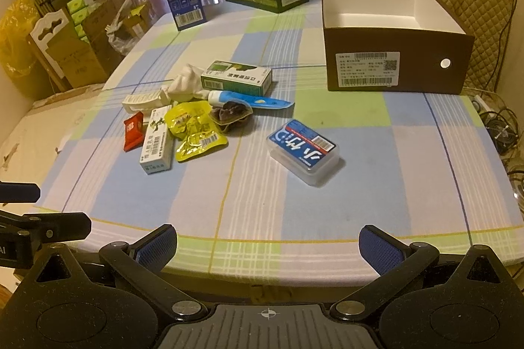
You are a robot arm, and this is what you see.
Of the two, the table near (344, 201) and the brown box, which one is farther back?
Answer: brown box
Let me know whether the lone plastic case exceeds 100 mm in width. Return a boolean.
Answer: false
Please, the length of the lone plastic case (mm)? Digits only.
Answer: 88
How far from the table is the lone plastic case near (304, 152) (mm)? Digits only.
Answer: 74
